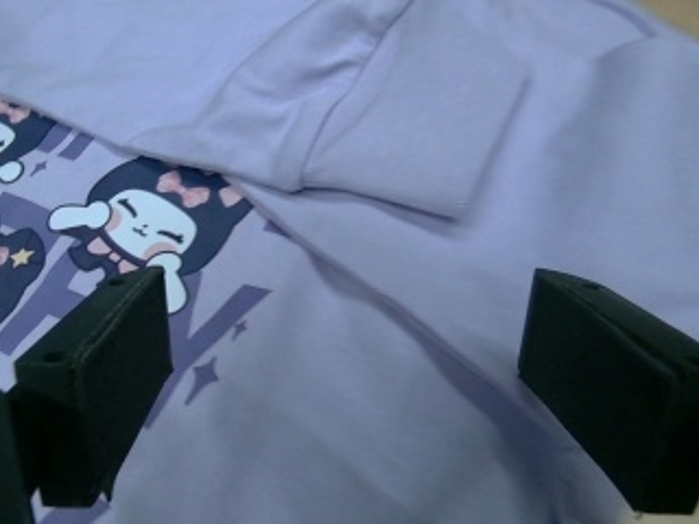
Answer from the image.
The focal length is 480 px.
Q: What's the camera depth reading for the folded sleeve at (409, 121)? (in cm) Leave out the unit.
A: 15.2
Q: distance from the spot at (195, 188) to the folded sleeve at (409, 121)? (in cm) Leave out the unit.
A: 7.2
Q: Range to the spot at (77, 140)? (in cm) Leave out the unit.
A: 16.2
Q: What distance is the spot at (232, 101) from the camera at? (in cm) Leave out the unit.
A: 15.3
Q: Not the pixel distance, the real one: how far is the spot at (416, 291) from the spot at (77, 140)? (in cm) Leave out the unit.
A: 13.0
